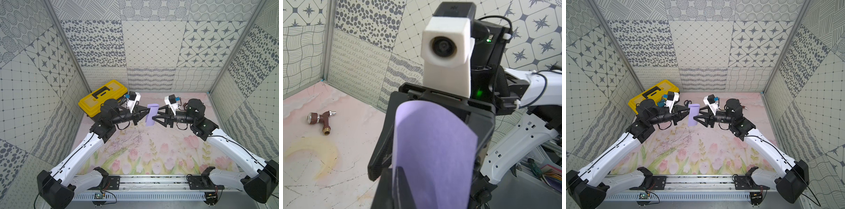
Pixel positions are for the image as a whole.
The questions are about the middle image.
1. Which is nearer in depth, the surface at (518, 41) or the surface at (442, 55)? Use a full sentence.
Comparing the surface at (518, 41) with the surface at (442, 55), the nearer to the camera is the surface at (442, 55).
2. Straight-line distance, the brown tap fitting at (321, 119) to the surface at (559, 123)? Use a full sentence.
As the crow flies, the brown tap fitting at (321, 119) to the surface at (559, 123) is 68.7cm.
3. From where this photo was taken, how far away is the brown tap fitting at (321, 119)? Use a full sentence.
The z-distance from the camera to the brown tap fitting at (321, 119) is 54.3cm.
4. Checking: how far is the surface at (518, 41) from the surface at (326, 96)? Use a full sentence.
The 3D distance between the surface at (518, 41) and the surface at (326, 96) comes to 81.9cm.
5. Say the depth of the surface at (326, 96). Use a full sentence.
Judging by eye, the surface at (326, 96) is 67.5cm from the camera.
